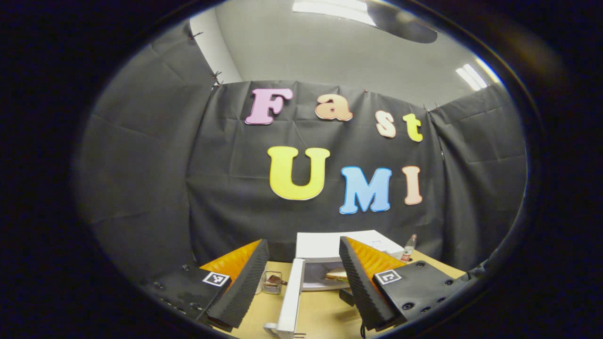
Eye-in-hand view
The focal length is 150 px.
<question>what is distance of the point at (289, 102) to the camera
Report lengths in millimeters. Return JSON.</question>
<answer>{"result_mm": 934}</answer>
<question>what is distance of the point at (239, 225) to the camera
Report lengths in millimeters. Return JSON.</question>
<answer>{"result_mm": 738}</answer>
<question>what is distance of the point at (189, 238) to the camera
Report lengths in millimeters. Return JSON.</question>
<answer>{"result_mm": 618}</answer>
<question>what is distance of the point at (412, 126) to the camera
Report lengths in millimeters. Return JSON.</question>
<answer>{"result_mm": 962}</answer>
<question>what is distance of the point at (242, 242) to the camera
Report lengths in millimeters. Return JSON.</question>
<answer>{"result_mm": 731}</answer>
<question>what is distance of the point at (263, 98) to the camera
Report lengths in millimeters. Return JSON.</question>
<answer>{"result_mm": 923}</answer>
